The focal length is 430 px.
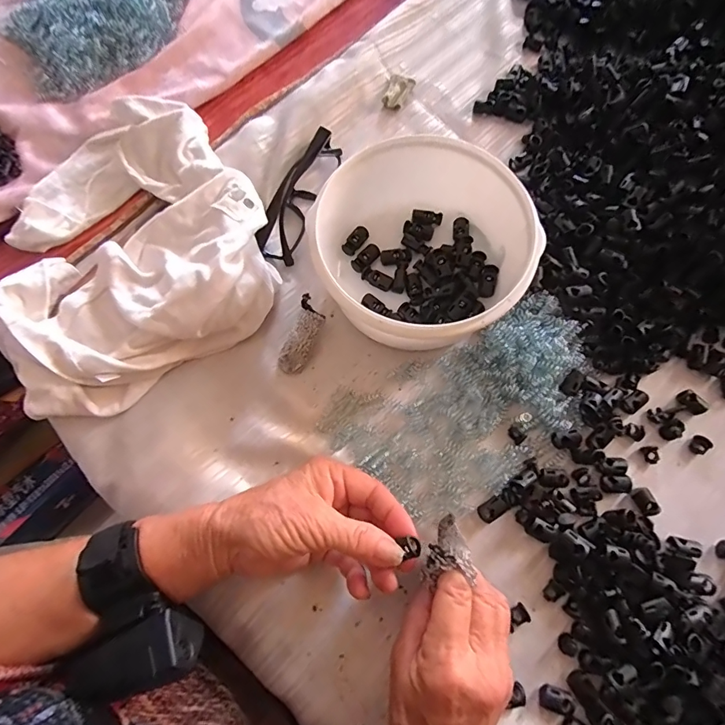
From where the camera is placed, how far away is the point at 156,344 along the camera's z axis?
0.337 metres

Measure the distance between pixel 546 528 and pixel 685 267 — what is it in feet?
0.768

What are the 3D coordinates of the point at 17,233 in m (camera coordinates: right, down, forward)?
(-0.317, -0.118, 0.391)

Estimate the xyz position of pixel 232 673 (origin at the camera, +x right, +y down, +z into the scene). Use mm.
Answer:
(-101, 241, 330)

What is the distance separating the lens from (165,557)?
0.257 m

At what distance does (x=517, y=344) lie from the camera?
33.6 cm

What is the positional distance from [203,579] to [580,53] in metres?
0.570

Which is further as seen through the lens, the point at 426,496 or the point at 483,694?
the point at 426,496

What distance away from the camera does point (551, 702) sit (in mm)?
282

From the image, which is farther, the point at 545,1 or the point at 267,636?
the point at 545,1

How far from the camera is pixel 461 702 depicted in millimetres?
224

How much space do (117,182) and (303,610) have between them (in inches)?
16.42

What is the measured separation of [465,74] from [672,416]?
1.250ft

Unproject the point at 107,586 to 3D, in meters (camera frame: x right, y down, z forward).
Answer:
(-0.149, 0.131, 0.250)

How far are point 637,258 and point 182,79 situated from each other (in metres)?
0.480

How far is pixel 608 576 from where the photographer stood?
294 mm

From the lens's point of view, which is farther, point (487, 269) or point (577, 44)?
point (577, 44)

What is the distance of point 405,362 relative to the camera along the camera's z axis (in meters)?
0.348

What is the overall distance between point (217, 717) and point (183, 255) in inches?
13.42

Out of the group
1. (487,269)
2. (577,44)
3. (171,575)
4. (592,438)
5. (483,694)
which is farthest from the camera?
(577,44)

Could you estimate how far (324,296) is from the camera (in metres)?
0.370

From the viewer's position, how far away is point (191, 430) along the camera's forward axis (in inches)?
13.42

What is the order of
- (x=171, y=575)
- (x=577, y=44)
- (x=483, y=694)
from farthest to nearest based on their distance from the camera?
(x=577, y=44) > (x=171, y=575) > (x=483, y=694)
